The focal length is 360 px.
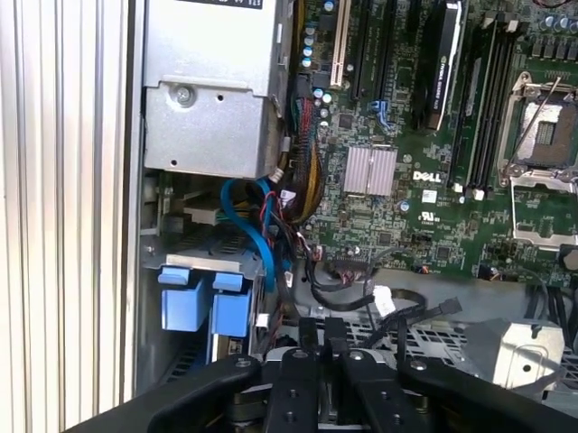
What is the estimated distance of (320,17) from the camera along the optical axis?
0.992ft

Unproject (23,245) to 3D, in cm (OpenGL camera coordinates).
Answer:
(-28.3, -2.7, -37.5)

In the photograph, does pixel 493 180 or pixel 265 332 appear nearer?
pixel 265 332

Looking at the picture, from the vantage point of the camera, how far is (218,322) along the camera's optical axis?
0.217 meters

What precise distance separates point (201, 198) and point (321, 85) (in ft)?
0.475

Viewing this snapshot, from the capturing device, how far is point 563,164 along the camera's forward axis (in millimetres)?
320

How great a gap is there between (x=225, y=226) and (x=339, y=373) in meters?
0.179

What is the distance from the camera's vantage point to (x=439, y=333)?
0.355 m

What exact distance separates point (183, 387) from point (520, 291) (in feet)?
1.220

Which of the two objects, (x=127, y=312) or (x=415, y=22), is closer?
(x=127, y=312)

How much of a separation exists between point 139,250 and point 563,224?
368 millimetres

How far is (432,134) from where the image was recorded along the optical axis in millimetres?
323

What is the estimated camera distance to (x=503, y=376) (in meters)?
0.275

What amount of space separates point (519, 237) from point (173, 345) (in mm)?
306

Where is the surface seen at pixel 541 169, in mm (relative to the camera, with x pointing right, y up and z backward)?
(230, 47, -322)

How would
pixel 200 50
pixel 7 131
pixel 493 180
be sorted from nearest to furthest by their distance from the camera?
1. pixel 200 50
2. pixel 493 180
3. pixel 7 131

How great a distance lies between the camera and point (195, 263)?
0.212m

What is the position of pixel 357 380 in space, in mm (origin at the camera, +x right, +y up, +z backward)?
(19, -46, -102)

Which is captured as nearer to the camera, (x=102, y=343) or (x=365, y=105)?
(x=365, y=105)

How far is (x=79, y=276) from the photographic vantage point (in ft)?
1.252

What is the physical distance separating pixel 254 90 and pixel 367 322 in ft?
0.873

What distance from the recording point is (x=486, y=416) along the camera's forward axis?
8.6 cm

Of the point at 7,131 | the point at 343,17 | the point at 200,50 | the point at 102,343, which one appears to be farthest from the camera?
the point at 102,343
